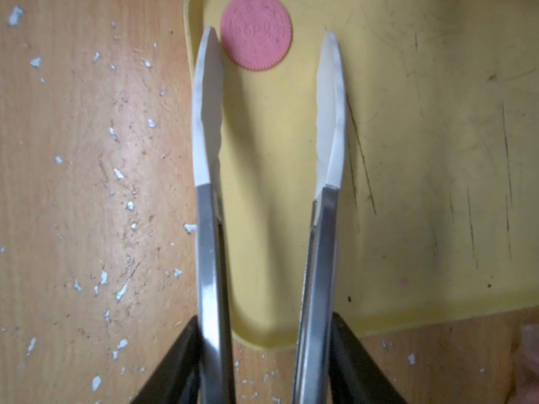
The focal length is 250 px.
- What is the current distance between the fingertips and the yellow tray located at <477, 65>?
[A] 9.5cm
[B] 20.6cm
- B
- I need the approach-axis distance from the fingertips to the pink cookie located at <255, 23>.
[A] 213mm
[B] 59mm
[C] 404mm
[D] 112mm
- D
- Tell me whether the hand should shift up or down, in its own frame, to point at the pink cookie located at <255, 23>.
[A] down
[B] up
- B
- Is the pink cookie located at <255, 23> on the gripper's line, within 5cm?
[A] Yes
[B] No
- B
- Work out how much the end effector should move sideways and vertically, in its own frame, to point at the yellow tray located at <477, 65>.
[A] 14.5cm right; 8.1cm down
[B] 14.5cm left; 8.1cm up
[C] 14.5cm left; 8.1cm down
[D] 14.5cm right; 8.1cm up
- D
